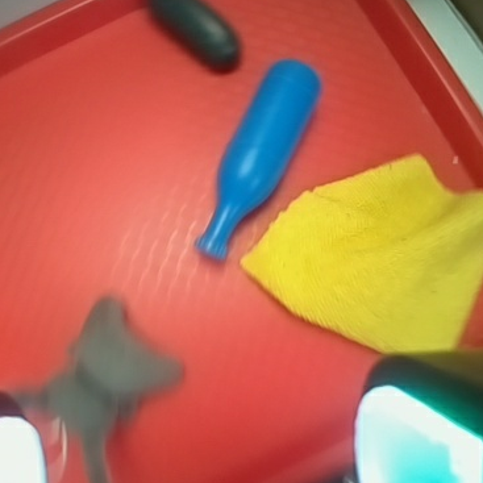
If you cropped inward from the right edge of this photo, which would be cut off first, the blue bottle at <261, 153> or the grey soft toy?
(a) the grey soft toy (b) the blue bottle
b
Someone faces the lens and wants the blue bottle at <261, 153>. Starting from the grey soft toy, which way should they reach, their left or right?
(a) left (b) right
a
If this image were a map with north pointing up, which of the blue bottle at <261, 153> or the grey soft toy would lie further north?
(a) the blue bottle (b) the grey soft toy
a
